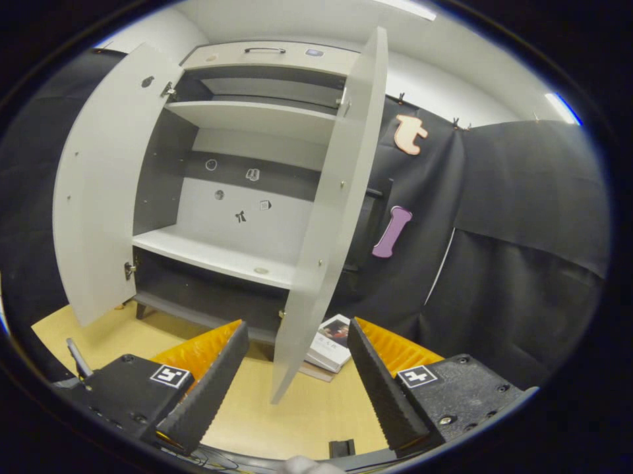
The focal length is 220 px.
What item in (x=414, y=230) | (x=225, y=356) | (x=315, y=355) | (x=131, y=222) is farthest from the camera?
(x=414, y=230)

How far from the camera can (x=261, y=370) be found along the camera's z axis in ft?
1.649

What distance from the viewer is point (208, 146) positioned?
641 millimetres

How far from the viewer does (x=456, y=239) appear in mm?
953

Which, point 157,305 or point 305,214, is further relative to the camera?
point 305,214

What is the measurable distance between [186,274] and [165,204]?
336 mm

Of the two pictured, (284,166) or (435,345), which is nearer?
(284,166)

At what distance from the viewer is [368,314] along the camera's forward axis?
43.91 inches

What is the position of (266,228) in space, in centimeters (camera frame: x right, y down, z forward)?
(-18.1, -3.7, 74.6)

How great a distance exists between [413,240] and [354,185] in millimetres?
947

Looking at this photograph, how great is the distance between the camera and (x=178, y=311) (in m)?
0.512

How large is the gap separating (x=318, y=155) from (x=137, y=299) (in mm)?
823

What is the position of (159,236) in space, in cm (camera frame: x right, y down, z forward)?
(-48.2, -0.7, 52.1)

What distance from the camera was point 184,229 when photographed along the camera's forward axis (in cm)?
68.9

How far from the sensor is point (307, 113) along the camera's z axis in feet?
1.358

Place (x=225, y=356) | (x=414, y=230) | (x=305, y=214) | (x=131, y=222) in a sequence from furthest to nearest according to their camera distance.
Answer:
(x=414, y=230), (x=305, y=214), (x=131, y=222), (x=225, y=356)

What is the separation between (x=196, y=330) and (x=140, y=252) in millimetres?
353

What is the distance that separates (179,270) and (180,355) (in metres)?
0.812

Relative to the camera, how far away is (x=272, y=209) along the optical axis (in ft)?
2.397

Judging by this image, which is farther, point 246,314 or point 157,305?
point 246,314

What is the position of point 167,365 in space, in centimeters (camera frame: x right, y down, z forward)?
(-7.2, 7.3, 6.6)

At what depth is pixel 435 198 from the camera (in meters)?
0.965

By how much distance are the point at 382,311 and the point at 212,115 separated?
1291 mm
